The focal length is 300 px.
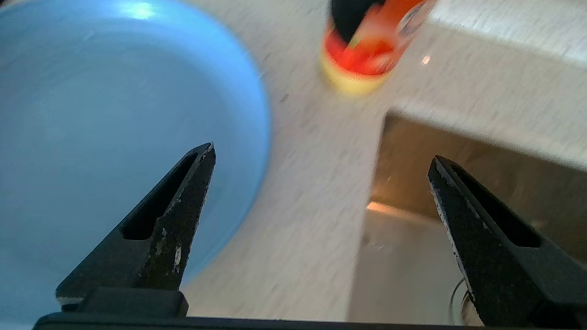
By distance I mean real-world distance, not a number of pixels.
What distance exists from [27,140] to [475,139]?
30.9 cm

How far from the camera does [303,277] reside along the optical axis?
0.17 meters

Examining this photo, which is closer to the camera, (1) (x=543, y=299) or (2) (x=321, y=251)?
(1) (x=543, y=299)

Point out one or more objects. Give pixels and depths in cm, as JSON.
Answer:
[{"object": "detergent bottle", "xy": [367, 50], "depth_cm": 18.2}, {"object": "blue plate", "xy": [114, 114], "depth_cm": 19.1}]

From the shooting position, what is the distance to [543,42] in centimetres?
25.5

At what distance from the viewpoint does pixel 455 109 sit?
0.760ft

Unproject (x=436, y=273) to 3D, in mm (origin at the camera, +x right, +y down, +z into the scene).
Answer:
(187, 137, 387)

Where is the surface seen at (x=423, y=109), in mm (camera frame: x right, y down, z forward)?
(100, -45, 228)

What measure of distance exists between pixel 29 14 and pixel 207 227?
17.3 centimetres

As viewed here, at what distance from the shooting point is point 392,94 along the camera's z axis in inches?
9.01

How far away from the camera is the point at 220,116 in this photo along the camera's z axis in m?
0.19

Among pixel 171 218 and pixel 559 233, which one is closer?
pixel 171 218

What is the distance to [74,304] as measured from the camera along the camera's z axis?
6.0 centimetres

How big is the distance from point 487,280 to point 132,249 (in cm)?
9.2

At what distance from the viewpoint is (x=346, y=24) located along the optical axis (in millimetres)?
171

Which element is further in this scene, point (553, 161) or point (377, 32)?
point (553, 161)

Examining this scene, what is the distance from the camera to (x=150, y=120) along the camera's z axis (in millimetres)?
191

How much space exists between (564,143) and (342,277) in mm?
211
